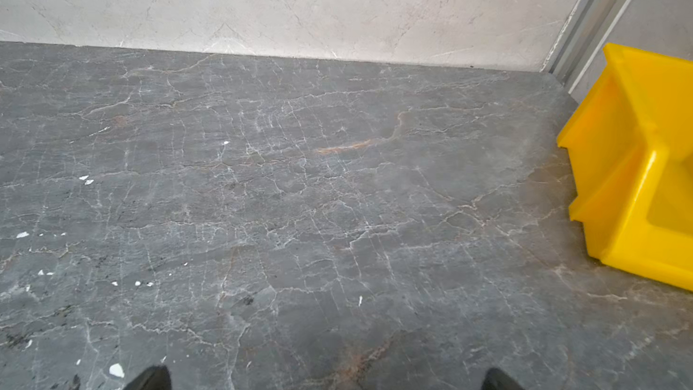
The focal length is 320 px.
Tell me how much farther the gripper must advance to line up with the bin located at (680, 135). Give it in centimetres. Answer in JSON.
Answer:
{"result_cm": 20.5}
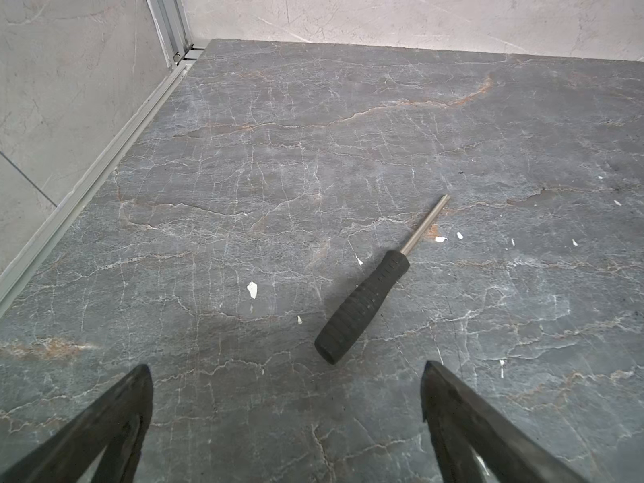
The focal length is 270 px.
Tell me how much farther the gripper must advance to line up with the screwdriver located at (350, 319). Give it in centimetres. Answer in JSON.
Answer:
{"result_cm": 4.1}
